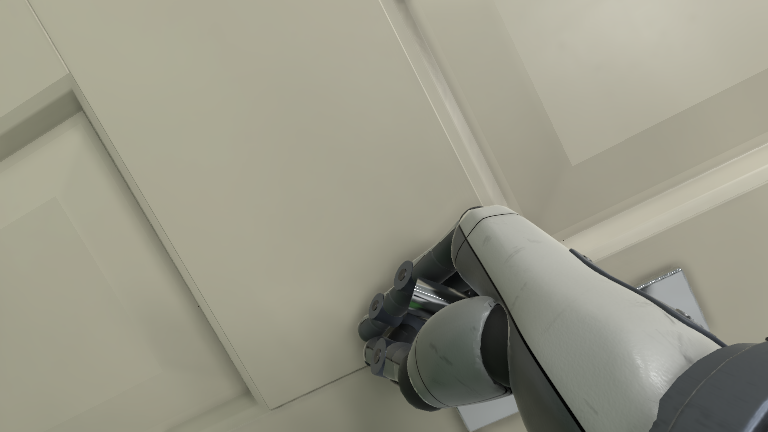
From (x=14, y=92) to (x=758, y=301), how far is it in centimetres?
45.2

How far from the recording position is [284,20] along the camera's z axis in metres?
0.19

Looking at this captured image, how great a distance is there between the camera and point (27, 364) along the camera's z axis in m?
0.23

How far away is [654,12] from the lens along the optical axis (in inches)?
7.09

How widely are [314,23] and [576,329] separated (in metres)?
0.19

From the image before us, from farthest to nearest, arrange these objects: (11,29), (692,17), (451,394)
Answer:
(11,29)
(692,17)
(451,394)

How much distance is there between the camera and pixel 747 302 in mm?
191

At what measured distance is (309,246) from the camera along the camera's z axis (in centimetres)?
20.4

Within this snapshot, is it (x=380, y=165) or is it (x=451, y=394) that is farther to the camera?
(x=380, y=165)

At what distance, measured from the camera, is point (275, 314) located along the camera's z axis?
0.21m

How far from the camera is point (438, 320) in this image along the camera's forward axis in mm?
106

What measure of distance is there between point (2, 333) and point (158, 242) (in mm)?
127

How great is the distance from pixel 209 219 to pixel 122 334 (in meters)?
0.10

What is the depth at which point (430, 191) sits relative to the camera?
0.642 ft

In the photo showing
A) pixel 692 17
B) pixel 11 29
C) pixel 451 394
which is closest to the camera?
pixel 451 394

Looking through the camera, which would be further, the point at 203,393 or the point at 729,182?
the point at 203,393

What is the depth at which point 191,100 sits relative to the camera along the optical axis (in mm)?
198

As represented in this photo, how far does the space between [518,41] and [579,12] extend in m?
0.03

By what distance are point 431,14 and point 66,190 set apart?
251 millimetres

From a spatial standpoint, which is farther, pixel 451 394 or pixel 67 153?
pixel 67 153

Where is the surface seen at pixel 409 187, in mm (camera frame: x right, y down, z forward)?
(15, -16, 196)

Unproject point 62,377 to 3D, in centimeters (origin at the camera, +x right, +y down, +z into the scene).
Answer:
(-21.9, 11.0, 23.1)

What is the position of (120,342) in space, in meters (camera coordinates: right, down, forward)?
(-0.175, 0.084, 0.225)
